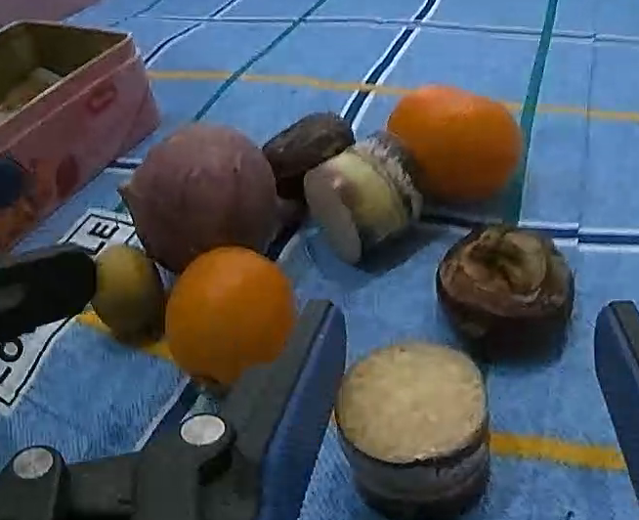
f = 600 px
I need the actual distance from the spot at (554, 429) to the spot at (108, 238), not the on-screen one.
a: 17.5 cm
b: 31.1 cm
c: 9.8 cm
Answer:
a
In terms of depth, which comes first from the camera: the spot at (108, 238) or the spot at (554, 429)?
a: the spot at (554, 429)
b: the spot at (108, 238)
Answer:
a
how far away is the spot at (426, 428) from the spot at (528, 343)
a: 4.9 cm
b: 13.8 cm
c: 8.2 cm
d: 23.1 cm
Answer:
a
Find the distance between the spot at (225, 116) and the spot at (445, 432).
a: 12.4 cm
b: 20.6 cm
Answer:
b
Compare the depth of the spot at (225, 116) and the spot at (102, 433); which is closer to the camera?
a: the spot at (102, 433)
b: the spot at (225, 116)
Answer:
a
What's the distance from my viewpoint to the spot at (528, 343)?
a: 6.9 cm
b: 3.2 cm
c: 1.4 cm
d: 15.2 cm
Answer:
d
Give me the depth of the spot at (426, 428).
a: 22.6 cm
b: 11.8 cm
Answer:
b
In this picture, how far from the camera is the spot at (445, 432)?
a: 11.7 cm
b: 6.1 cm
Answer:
a
